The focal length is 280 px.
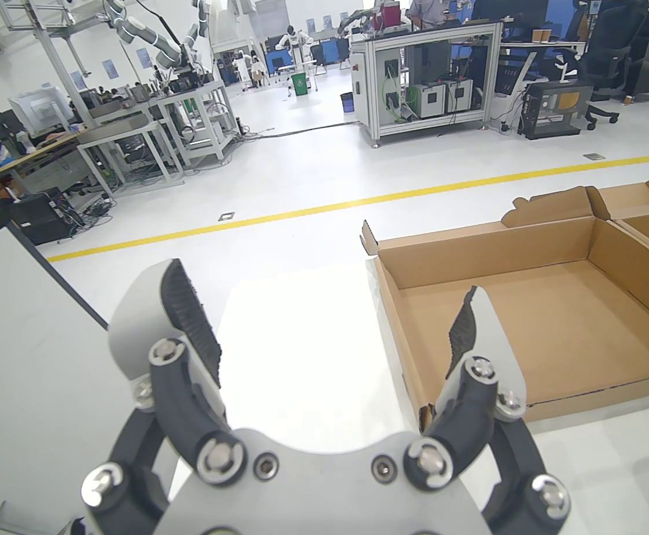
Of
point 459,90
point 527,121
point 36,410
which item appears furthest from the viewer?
point 459,90

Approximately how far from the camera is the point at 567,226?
0.37 meters

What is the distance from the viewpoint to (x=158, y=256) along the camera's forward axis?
2029mm

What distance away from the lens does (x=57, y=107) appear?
299.1cm

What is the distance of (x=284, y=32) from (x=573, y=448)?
755.8cm

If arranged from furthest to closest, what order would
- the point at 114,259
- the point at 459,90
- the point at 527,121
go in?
the point at 459,90 > the point at 527,121 > the point at 114,259

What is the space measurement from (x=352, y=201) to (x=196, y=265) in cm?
121.4

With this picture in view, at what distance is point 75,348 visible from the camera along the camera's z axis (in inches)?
17.46

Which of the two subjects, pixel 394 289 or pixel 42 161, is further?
pixel 42 161

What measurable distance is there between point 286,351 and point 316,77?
24.312ft

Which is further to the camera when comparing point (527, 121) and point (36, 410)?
point (527, 121)

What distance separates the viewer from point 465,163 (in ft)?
7.49

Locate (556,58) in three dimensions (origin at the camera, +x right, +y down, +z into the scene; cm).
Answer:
(232.7, -209.5, 258.9)

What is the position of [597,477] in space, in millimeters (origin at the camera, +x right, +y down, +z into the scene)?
(228, 175, 202)

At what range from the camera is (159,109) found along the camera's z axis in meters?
3.28

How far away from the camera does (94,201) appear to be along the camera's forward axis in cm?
313.0

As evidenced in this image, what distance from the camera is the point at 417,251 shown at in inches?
15.56

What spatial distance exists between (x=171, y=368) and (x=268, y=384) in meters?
0.28

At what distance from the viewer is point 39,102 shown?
9.116 ft

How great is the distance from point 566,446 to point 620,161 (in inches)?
111.68

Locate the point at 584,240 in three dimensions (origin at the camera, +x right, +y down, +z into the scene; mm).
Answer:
(373, -39, 381)

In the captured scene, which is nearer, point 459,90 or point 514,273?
point 514,273

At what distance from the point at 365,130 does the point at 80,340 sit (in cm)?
358.8
